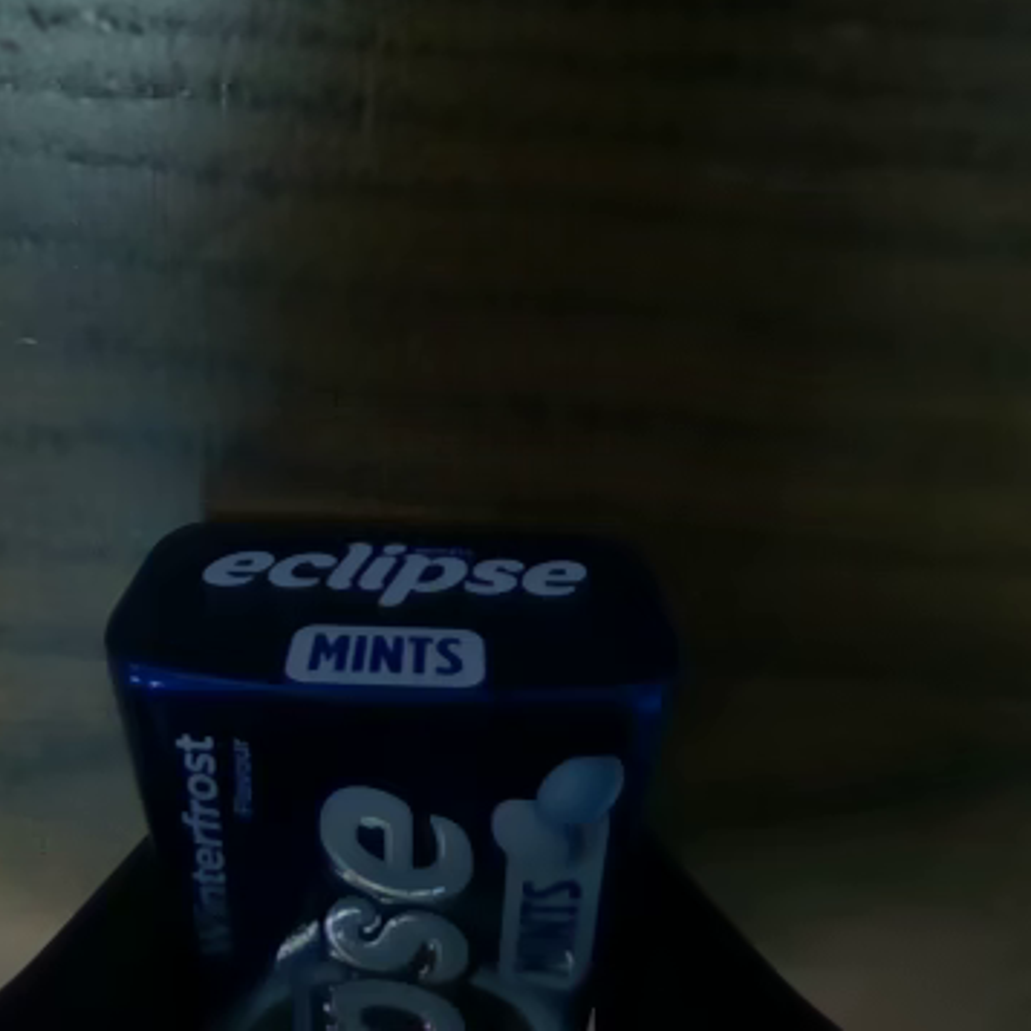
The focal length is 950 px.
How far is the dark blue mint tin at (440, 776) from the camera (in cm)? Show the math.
Real size ≈ 3.4 cm
Endpoints: (140, 776), (648, 776)
Size in the image = 648 − 140 = 508 px
Depth = focal length × real size ÷ size in the image = 950 × 3.4 ÷ 508 = 6.4 cm
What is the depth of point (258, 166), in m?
0.07
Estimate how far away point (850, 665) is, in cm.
8.4
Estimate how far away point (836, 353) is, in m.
0.07
